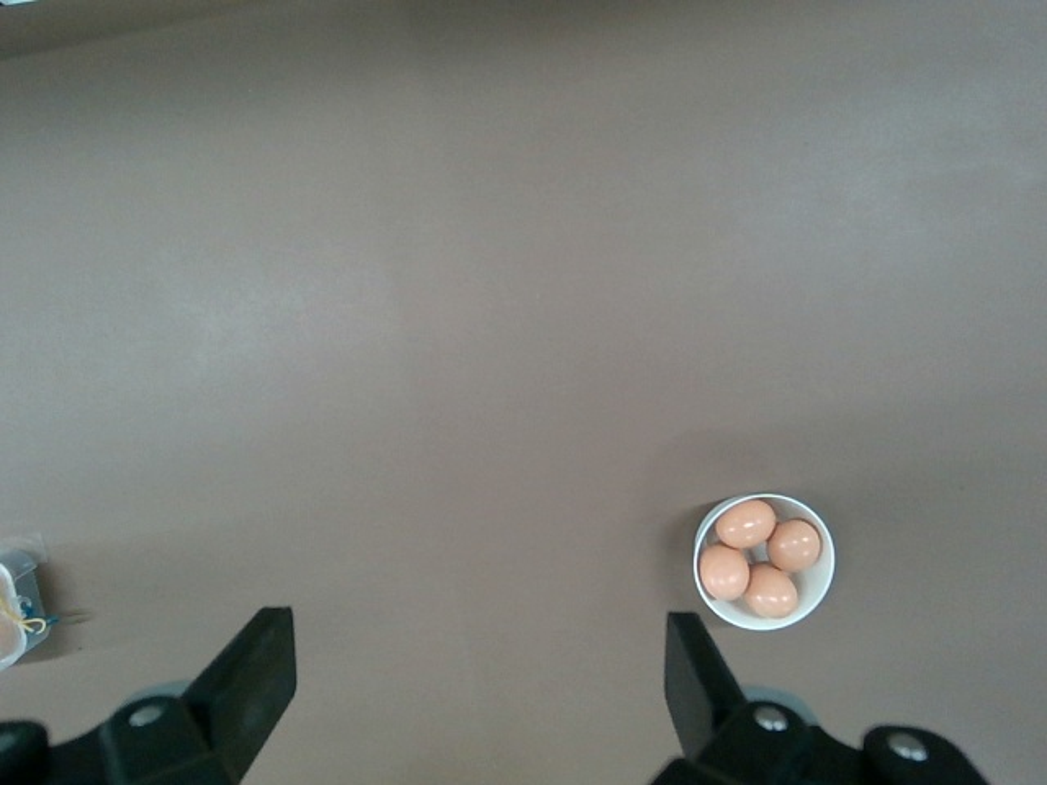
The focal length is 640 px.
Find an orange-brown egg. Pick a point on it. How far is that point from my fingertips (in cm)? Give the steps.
Where the fingertips would meet: pixel (485, 625), depth ≈ 16.4 cm
Orange-brown egg: pixel (722, 565), depth ≈ 53.1 cm
Forward = object depth − fingertip depth = 53.1 − 16.4 = 36.7 cm
Right of the fingertips ≈ 17.5 cm
Down from the fingertips ≈ 8.3 cm
Straight-line distance = √(forward² + right² + down²) = √(36.7² + 17.5² + 8.3²) = 41.5 cm
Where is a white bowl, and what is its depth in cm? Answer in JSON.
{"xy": [812, 581], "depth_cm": 54.3}
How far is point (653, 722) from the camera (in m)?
0.594
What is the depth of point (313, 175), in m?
0.556
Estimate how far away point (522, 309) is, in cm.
56.3
